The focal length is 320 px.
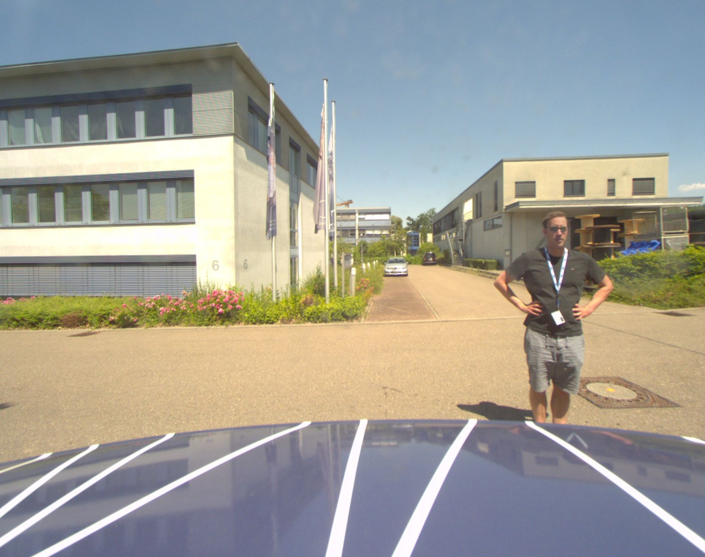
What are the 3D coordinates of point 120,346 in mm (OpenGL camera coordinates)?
(-5110, -1476, -7452)

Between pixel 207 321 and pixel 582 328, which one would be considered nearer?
pixel 582 328

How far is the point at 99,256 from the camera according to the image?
516 inches

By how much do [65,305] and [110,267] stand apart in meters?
3.37

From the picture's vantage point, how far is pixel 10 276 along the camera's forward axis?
14009 mm

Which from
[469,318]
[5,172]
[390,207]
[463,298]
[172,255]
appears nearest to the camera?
[469,318]

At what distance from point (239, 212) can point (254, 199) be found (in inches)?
55.3

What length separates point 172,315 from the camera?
8.63 m

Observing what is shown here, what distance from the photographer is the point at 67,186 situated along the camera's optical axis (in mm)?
13236

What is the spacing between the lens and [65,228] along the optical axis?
43.5ft

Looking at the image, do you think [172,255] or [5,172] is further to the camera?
[5,172]

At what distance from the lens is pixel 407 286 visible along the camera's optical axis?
16.8 m

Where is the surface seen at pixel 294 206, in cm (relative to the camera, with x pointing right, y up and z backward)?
(-347, 438, -1949)

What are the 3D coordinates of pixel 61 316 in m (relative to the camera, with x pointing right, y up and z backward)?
(-7.87, -0.99, -9.16)

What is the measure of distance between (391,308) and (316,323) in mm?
3067

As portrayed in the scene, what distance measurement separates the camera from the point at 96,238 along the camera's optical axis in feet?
42.8

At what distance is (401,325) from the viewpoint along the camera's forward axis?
26.0ft

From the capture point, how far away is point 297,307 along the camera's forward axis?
8512mm

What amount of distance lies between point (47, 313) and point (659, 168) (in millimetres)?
36915

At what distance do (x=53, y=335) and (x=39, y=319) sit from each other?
25.6 inches

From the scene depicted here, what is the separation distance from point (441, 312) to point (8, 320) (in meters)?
12.1

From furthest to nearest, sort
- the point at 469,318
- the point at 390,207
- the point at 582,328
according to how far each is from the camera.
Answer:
1. the point at 390,207
2. the point at 469,318
3. the point at 582,328

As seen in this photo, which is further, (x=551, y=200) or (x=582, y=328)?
(x=551, y=200)
